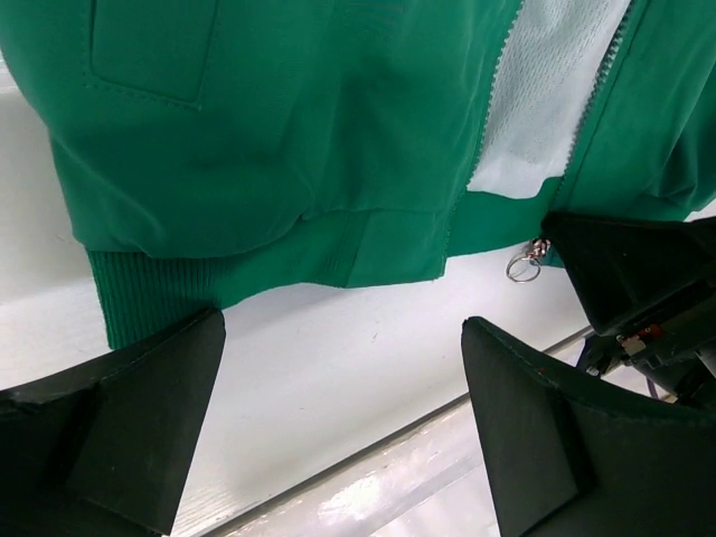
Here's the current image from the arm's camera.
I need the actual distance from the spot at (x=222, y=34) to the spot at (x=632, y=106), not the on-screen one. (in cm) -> Just about 21.3 cm.
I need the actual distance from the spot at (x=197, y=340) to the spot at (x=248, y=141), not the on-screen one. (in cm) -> Just about 5.9 cm.
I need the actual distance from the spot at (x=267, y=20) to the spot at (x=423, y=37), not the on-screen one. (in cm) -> Just about 5.3 cm.
